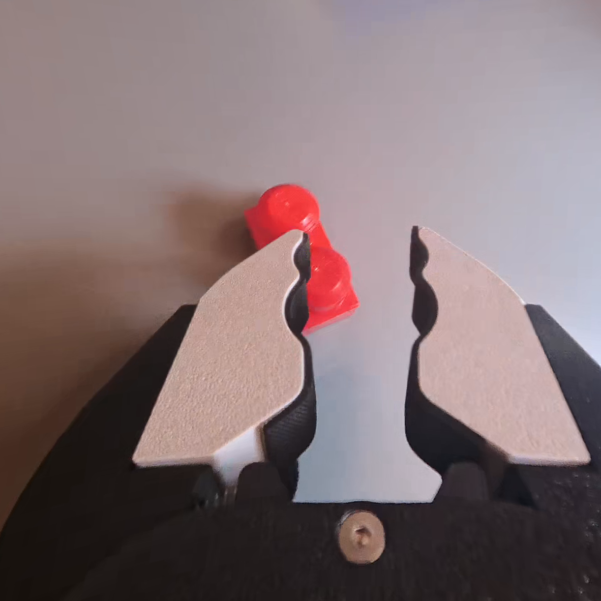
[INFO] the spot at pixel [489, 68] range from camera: 0.24 metres
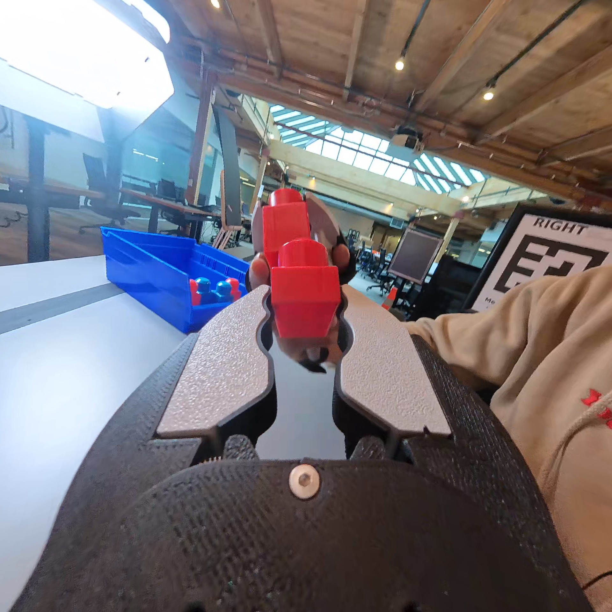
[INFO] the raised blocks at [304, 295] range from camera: 0.12 metres
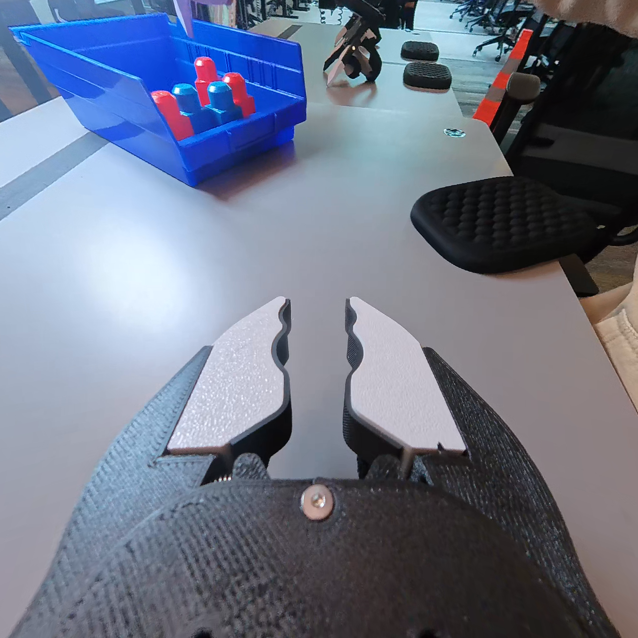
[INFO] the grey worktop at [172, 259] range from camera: 0.25 metres
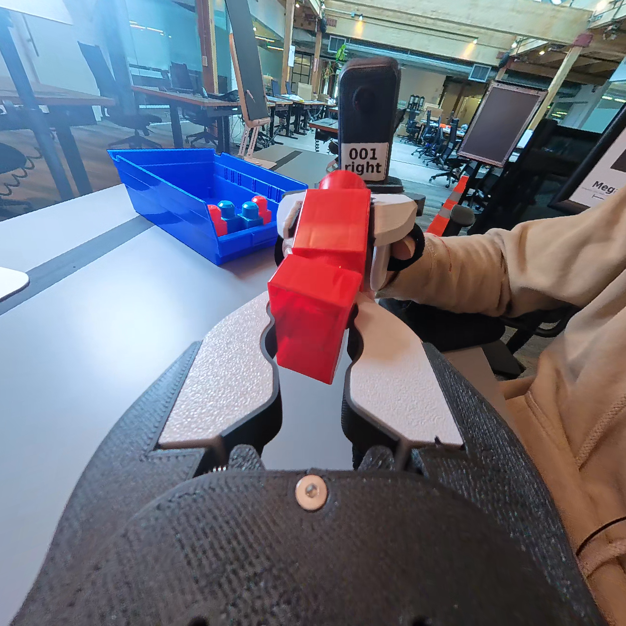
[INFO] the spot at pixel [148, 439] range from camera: 0.06 metres
